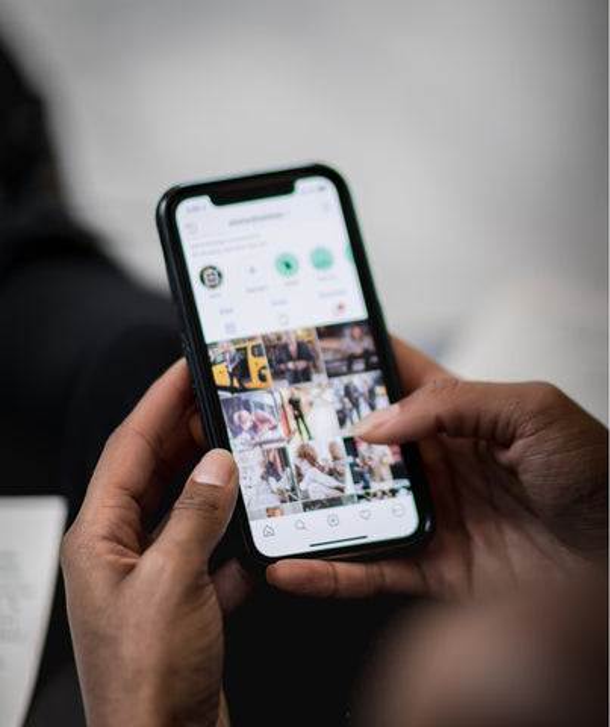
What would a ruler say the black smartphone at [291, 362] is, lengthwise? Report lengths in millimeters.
about 148 mm
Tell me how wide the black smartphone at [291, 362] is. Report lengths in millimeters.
about 74 mm
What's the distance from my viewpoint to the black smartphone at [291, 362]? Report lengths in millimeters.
about 352 mm
